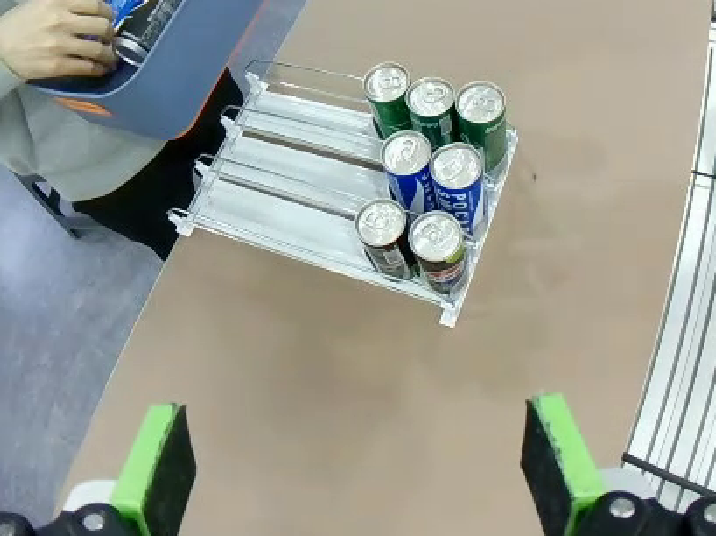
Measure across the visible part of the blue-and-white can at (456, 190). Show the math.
True span ≈ 4.6 cm
Opposite edges: (436, 192), (481, 188)
Apparent span = √((481 − 436)² + (192 − 188)²) = 45 px
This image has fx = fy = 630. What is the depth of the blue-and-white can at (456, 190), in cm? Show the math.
Distance = focal length × true span ÷ apparent span = 630 × 4.6 ÷ 45 = 64.4 cm
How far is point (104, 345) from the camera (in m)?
1.755
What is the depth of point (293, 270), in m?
0.751
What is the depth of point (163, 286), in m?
0.779
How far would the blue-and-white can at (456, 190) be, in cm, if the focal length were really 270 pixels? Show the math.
Distance = focal length × true span ÷ apparent span = 270 × 4.6 ÷ 45 = 27.6 cm
